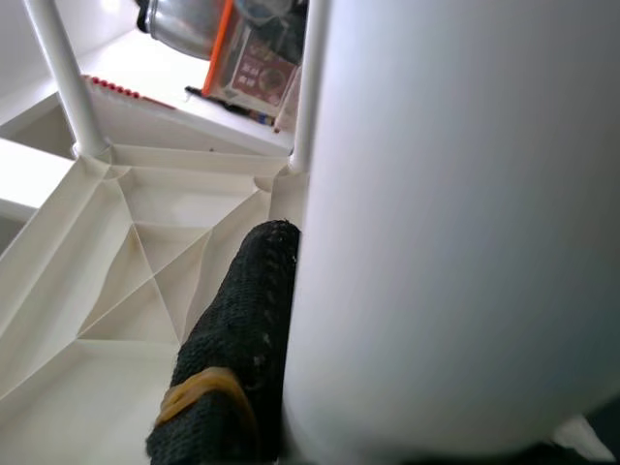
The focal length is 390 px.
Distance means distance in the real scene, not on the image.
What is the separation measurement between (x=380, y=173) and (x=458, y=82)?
0.020 m

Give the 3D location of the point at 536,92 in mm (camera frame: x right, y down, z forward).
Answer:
(36, -22, 63)

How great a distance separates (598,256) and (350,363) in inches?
2.06

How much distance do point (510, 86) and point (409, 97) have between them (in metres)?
0.016

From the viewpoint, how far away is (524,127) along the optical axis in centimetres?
6.4

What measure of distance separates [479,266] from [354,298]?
0.086 feet

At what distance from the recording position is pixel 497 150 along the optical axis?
2.61 inches

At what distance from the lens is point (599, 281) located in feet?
0.218

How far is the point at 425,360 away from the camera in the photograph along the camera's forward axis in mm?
80

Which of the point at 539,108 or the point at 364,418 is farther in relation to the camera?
the point at 364,418

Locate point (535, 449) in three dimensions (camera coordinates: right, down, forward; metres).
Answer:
(0.046, 0.046, 0.081)

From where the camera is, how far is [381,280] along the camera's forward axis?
81 mm

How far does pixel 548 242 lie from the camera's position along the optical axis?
0.218 feet

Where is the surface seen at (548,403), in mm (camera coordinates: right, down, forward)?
(48, 35, 79)

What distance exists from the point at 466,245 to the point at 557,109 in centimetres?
2.6

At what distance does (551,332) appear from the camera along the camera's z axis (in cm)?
7.2

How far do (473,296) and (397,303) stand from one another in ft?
0.048

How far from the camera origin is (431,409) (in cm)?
8.3

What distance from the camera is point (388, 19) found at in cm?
6.8
